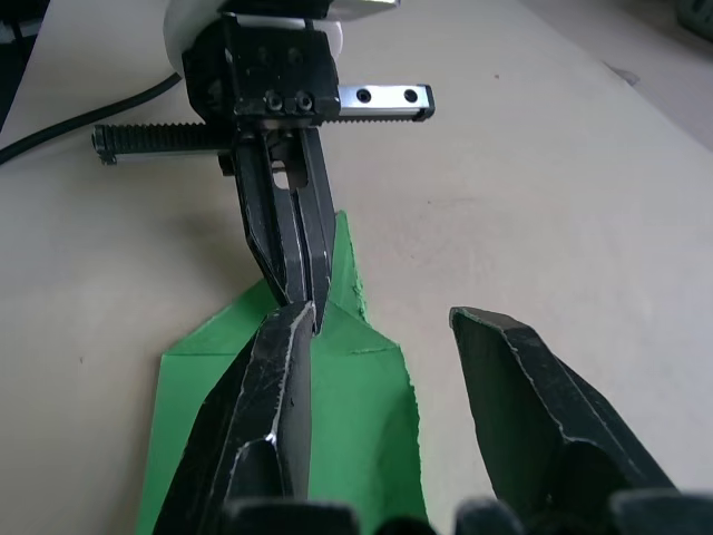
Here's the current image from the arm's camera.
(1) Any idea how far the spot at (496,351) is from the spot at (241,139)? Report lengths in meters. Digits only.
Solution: 0.113
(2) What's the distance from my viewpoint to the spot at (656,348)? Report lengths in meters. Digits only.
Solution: 0.158
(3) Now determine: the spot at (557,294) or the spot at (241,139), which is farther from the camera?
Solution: spot at (557,294)
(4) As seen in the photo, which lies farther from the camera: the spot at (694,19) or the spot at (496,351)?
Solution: spot at (694,19)
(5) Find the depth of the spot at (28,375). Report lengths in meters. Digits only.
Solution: 0.143
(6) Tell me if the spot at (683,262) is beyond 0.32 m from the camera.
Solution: Nope.
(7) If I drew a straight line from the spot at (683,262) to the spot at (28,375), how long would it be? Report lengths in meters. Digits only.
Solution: 0.252
